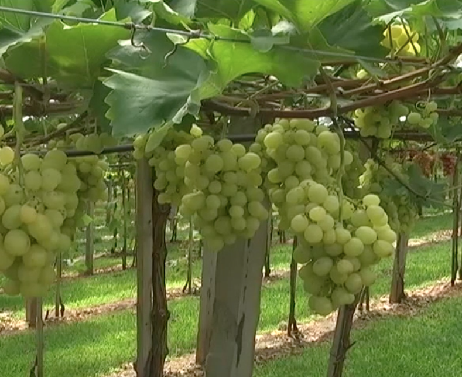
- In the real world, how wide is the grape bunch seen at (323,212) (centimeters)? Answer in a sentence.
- The estimated width of the grape bunch seen at (323,212) is 16 cm.
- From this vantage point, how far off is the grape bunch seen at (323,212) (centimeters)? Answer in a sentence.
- The grape bunch seen at (323,212) is at a depth of 171 cm.
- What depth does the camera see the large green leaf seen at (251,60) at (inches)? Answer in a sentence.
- From where the picture was taken, the large green leaf seen at (251,60) is about 64 in away.
